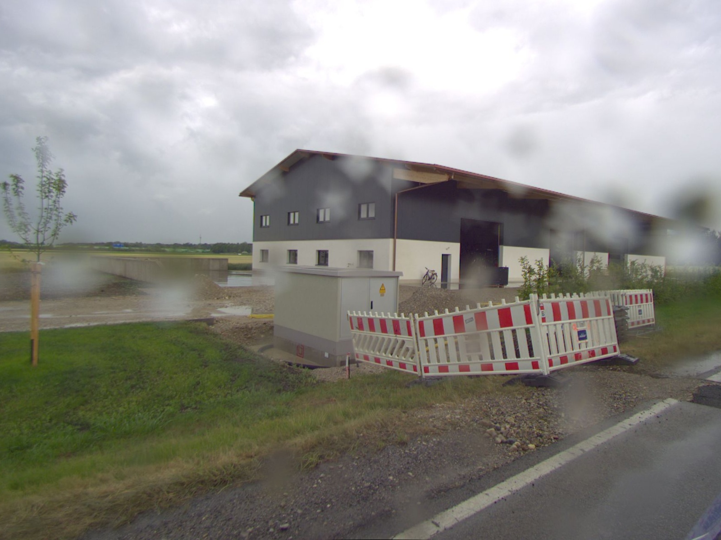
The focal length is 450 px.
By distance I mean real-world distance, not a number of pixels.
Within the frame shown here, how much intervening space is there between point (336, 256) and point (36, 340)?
1044 inches

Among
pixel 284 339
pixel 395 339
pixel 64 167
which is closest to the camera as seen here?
pixel 64 167

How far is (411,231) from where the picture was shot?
31840mm

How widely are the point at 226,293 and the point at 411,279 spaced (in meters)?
14.9

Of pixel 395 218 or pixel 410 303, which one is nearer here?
pixel 410 303

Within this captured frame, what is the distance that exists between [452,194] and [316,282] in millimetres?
25481

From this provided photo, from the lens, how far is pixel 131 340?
9865 mm

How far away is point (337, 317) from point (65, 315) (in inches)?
356

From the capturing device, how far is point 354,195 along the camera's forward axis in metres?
33.8

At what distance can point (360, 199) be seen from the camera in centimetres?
3327

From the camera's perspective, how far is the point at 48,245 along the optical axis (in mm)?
8077

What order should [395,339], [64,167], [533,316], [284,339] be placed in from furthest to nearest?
[395,339] → [284,339] → [64,167] → [533,316]

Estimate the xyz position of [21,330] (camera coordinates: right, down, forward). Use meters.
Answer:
(-7.88, 1.36, 10.81)

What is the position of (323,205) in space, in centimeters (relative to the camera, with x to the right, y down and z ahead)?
(-304, -516, 3713)

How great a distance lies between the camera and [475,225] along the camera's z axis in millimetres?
70874

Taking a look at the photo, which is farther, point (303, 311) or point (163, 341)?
point (303, 311)

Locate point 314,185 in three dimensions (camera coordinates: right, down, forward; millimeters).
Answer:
(-3875, -6975, 38298)

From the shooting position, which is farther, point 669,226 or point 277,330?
point 669,226

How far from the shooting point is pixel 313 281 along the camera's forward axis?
1115cm

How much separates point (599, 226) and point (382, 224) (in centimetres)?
3189

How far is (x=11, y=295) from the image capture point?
18.2 metres

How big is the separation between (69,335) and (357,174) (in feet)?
83.4

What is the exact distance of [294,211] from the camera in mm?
41033
